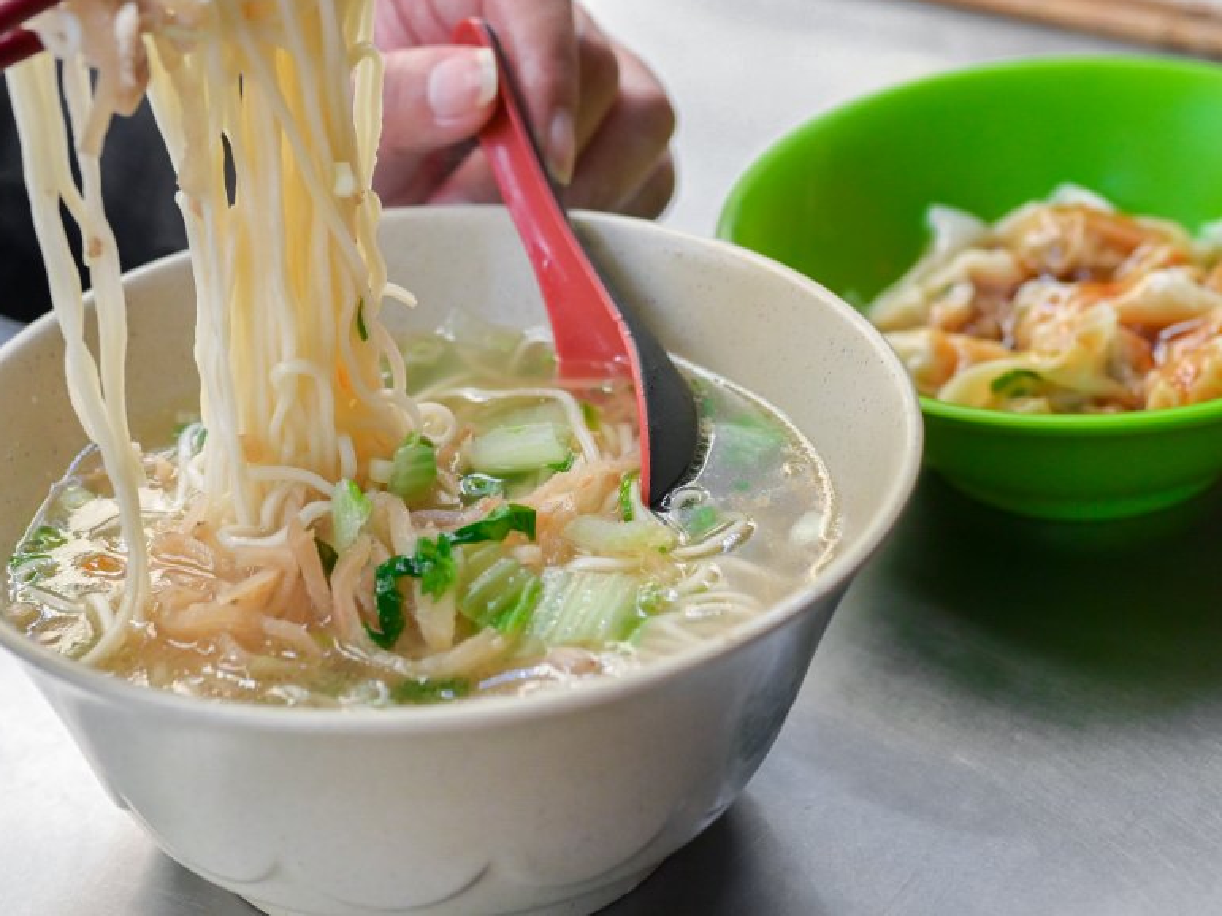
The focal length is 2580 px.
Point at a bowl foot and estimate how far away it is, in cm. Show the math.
Pixel: (1083, 504)
Opposite edges: (951, 485), (1218, 477)
Apparent size = √((1218 − 951)² + (485 − 477)²) = 267 px
Physical size ≈ 5.9 cm
Distance from the camera = focal length × physical size / apparent size = 2580 × 5.9 / 267 = 57.0 cm
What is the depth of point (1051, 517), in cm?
57.1
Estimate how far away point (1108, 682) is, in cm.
53.3
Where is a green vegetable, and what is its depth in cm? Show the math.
Pixel: (436, 566)
Opposite edges: (365, 625), (528, 506)
Apparent size = √((528 − 365)² + (625 − 506)²) = 202 px
Physical size ≈ 3.8 cm
Distance from the camera = focal length × physical size / apparent size = 2580 × 3.8 / 202 = 48.5 cm
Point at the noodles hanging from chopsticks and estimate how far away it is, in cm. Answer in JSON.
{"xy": [259, 230], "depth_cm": 51.0}
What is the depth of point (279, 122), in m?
0.495
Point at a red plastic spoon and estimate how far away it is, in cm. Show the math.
Pixel: (585, 290)
Opposite edges: (457, 30), (680, 482)
Apparent size = √((680 − 457)² + (482 − 30)²) = 504 px
Physical size ≈ 11.0 cm
Distance from the camera = focal length × physical size / apparent size = 2580 × 11.0 / 504 = 56.3 cm
